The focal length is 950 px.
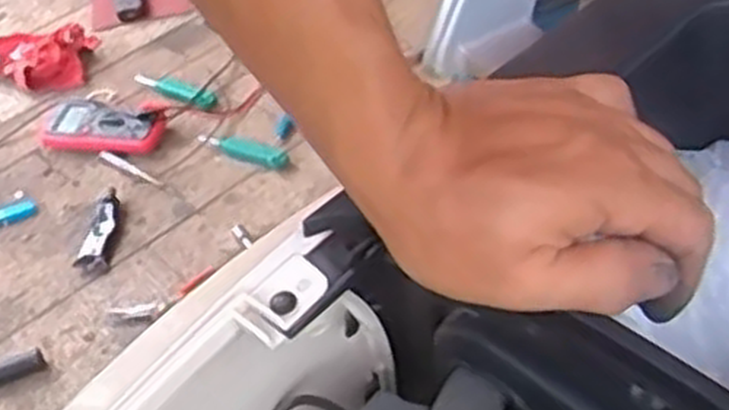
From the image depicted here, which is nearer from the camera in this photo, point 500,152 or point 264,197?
point 500,152

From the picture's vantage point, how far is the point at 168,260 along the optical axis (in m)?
1.268

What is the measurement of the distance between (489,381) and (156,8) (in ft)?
4.594

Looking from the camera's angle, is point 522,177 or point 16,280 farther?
point 16,280

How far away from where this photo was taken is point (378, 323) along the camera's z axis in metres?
0.434

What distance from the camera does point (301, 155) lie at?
1384mm

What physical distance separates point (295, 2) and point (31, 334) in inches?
40.01

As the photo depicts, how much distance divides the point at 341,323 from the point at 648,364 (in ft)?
0.573

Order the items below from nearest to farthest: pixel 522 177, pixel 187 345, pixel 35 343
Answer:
pixel 522 177
pixel 187 345
pixel 35 343

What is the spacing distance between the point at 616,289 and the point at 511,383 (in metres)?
0.084

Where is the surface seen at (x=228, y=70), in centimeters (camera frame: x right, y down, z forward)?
(-21.9, -21.5, 154.2)

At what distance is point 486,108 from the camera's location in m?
0.321

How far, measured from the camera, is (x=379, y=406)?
39.5 centimetres

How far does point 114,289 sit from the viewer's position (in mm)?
1229

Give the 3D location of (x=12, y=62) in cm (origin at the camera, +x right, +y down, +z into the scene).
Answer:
(-56.3, -22.8, 154.2)

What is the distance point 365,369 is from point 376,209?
0.187 metres

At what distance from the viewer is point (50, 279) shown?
123.9 centimetres

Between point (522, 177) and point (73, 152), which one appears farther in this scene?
point (73, 152)

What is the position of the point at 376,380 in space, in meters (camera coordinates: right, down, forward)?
(0.006, 0.090, 0.484)

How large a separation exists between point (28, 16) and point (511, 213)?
1595 millimetres

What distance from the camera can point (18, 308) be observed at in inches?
47.85

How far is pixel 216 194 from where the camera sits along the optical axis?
1.342 meters

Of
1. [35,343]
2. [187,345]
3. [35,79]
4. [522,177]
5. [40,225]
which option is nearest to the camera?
[522,177]
